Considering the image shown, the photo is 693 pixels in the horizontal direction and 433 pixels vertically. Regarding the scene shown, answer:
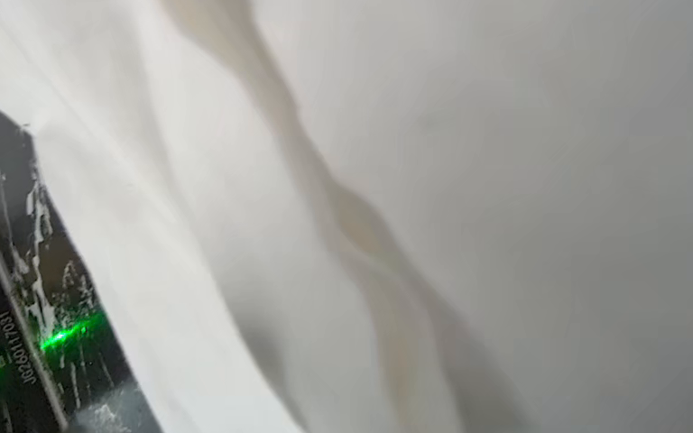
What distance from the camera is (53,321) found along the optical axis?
0.876 feet

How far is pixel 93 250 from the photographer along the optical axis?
0.565 ft

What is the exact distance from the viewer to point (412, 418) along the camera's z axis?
9.6cm

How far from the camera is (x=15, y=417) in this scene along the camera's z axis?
31.9 centimetres
